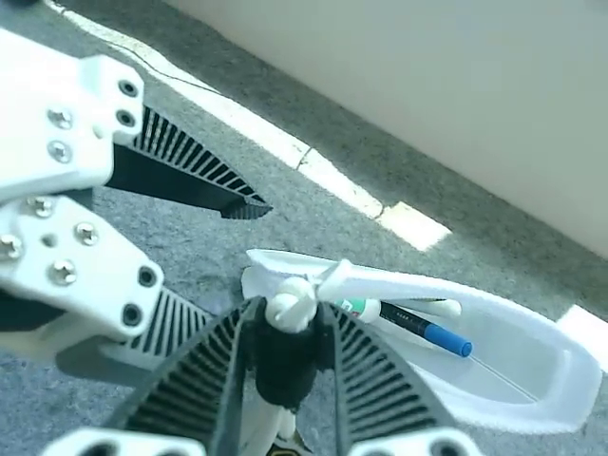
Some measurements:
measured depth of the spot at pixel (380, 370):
9.3 cm
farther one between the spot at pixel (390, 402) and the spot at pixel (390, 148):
the spot at pixel (390, 148)
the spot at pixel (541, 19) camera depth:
38.1 cm
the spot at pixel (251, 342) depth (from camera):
11.3 cm
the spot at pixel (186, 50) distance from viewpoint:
49.5 cm
